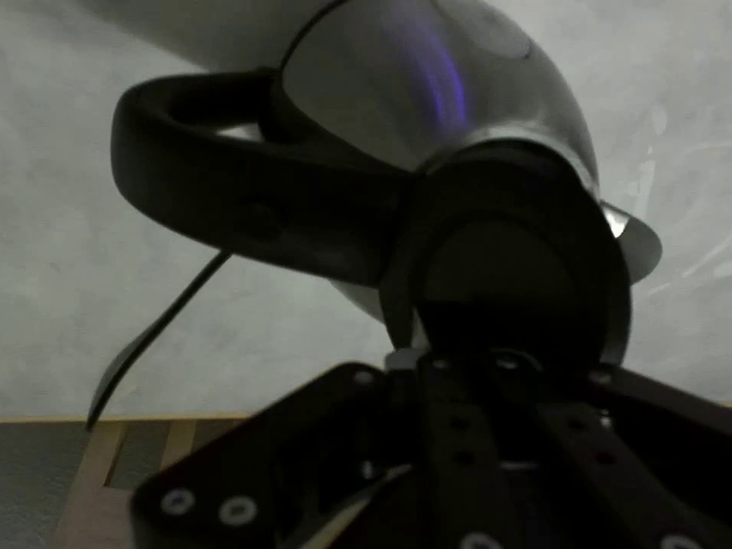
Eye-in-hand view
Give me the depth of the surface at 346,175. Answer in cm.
18.5 centimeters
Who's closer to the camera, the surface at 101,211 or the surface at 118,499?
the surface at 101,211
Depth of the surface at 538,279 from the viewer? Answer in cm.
16.3 centimeters
